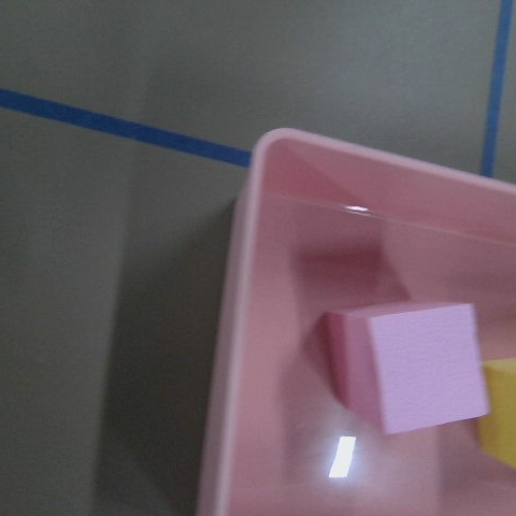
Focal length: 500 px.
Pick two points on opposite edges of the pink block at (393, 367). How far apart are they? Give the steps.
True span: about 8.7 cm
Opposite edges: (335, 376), (478, 355)
Apparent span = sqrt((478 - 335)^2 + (376 - 355)^2) = 145 px
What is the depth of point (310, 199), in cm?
31.1
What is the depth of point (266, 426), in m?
0.307
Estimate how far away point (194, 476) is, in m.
0.295
